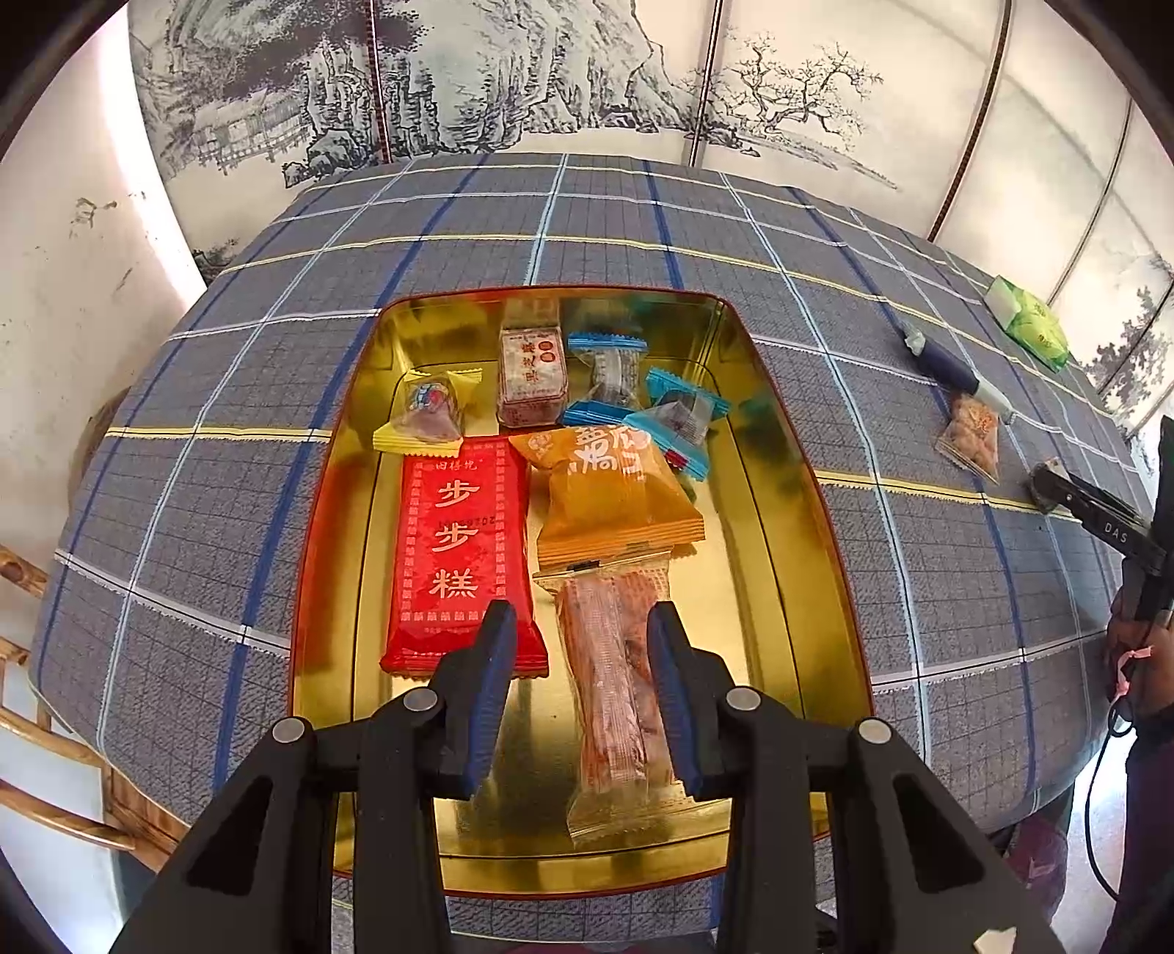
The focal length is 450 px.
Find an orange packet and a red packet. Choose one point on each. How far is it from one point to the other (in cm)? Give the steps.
Orange packet: at (617, 501), depth ≈ 17.1 cm
Red packet: at (462, 508), depth ≈ 17.8 cm
Offset in the image plane ≈ 6.2 cm
Depth offset = 17.8 - 17.1 = 0.7 cm
Total distance = √(offset in the image plane² + depth offset²) = √(6.2² + 0.7²) = 6.2 cm
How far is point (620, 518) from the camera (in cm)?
17.4
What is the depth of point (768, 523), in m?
0.19
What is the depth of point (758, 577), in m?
0.18
